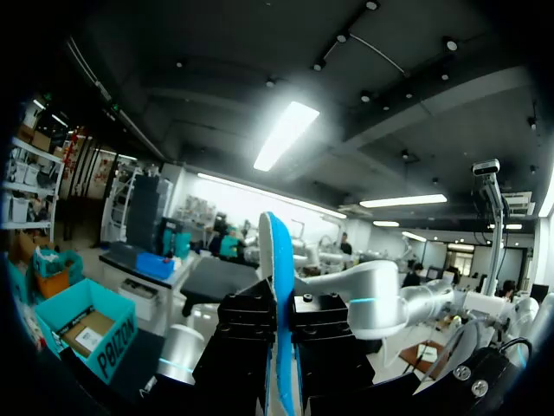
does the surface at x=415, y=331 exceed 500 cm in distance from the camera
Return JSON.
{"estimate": false}
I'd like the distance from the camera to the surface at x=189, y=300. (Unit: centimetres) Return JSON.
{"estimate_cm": 108.8}
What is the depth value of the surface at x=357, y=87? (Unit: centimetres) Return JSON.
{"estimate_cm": 172.1}
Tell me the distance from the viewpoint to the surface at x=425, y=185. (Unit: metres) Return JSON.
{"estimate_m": 3.259}
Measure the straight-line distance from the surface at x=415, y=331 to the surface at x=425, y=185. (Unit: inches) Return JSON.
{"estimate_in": 123.5}
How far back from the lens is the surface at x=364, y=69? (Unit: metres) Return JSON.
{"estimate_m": 1.406}
